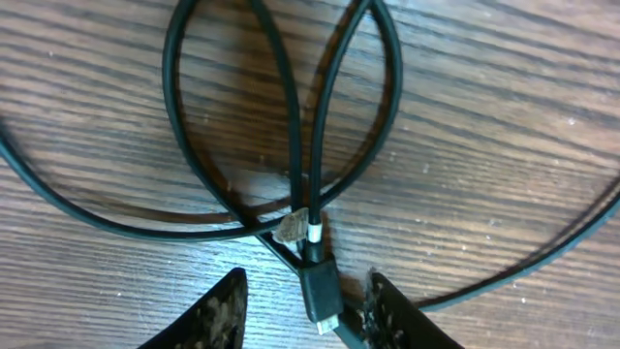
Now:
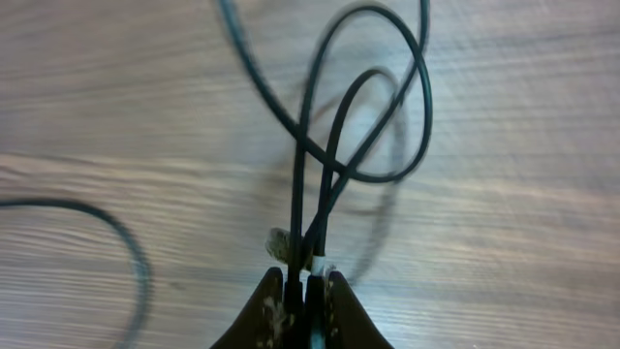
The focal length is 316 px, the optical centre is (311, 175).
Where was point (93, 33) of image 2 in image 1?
out of view
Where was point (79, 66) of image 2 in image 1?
out of view
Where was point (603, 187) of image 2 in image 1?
out of view
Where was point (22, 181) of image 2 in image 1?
out of view
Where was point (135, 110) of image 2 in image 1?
out of view
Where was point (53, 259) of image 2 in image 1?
out of view
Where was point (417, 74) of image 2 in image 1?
out of view
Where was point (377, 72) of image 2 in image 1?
out of view
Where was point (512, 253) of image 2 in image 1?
out of view
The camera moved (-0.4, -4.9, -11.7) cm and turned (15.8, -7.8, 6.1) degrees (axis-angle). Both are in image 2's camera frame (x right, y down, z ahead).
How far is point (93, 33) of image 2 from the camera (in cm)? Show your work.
Same point in image 1: out of view, so can't triangulate
Depth ≈ 20.2 cm
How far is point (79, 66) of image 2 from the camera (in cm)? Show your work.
Same point in image 1: out of view, so can't triangulate
Depth ≈ 20.4 cm
